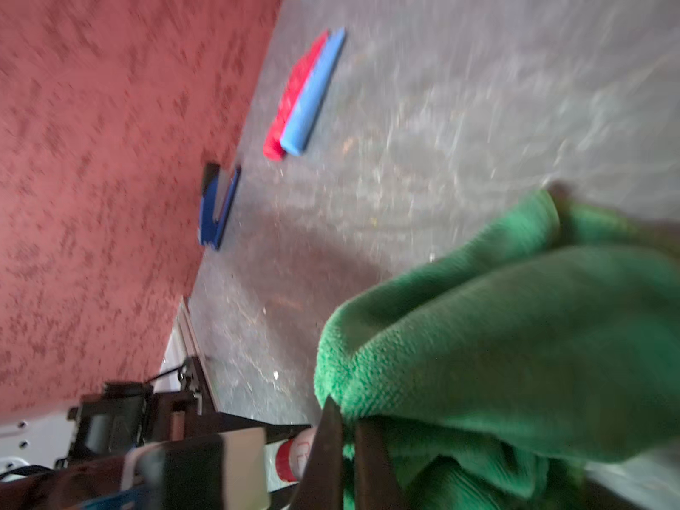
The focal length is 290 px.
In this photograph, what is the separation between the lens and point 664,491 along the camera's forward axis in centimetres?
10.4

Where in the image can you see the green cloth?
[543,330]

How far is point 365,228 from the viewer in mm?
257

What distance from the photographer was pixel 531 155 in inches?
6.33

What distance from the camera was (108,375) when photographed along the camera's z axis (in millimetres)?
664

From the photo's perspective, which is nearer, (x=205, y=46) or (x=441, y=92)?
(x=441, y=92)

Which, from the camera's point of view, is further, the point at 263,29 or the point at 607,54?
the point at 263,29

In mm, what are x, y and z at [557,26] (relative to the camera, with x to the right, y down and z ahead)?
(129, -126, 163)

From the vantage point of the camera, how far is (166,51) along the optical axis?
0.554 meters

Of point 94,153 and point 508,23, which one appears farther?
point 94,153

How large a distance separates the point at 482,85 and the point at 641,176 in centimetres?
11.1

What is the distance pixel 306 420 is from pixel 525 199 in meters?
0.244

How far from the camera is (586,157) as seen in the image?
0.140 metres

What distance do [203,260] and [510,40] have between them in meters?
0.617

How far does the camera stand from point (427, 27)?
24.6 cm

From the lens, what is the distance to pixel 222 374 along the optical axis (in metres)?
0.432

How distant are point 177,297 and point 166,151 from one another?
0.311 m

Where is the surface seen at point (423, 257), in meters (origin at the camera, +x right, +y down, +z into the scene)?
(0.060, 0.002, 0.204)
